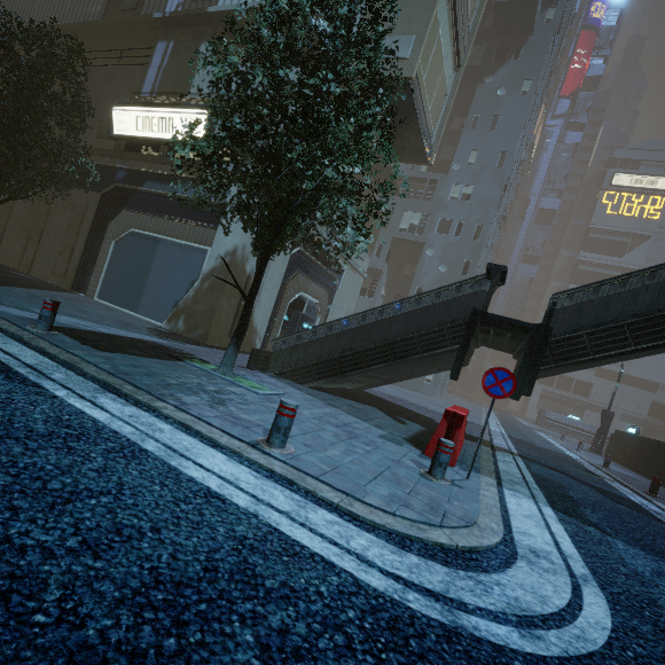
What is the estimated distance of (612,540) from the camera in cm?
522

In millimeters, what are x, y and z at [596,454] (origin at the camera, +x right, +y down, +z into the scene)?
(17439, 8119, 24217)

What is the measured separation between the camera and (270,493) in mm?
3137

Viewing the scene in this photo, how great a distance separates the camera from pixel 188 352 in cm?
934

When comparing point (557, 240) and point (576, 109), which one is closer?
point (576, 109)

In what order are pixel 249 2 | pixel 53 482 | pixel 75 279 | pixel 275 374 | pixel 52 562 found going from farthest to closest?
1. pixel 75 279
2. pixel 249 2
3. pixel 275 374
4. pixel 53 482
5. pixel 52 562

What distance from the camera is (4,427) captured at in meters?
2.77

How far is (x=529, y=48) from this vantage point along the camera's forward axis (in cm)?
3045

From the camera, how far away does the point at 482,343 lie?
12246 mm

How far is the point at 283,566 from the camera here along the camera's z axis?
2.22m

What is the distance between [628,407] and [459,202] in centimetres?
5275

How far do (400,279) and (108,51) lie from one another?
2652cm

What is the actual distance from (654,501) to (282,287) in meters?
14.3

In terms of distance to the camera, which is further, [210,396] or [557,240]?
[557,240]

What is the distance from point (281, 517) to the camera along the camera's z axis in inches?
110

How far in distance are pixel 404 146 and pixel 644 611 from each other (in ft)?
64.7

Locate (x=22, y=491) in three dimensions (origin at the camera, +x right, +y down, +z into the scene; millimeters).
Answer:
(-1838, 945, 2112)

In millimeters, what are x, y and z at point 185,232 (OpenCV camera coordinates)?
(-5469, -3687, 13669)

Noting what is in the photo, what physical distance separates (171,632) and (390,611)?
4.13 ft

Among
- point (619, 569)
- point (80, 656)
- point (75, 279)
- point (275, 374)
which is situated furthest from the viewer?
point (75, 279)

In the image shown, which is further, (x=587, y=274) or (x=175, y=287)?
(x=587, y=274)

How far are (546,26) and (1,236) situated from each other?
4048 centimetres

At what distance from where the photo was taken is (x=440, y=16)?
16.3 metres
